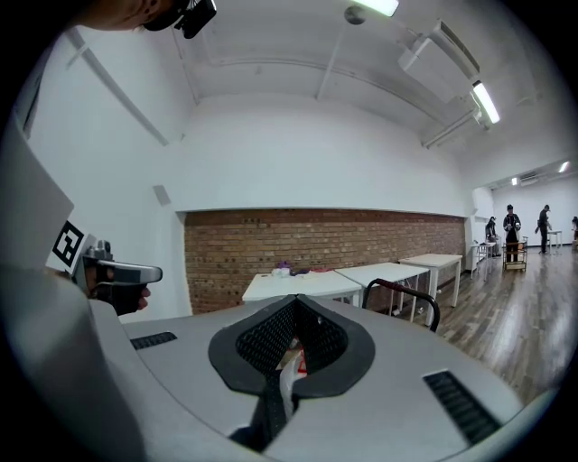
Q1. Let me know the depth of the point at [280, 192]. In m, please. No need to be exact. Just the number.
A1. 1.32

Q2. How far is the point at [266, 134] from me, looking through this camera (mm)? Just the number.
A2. 1341

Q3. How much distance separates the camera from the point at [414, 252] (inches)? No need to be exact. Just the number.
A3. 65

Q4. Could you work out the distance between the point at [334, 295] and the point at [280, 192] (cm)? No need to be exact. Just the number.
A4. 102

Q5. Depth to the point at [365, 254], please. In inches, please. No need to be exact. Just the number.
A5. 60

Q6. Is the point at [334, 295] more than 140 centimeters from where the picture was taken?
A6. nope

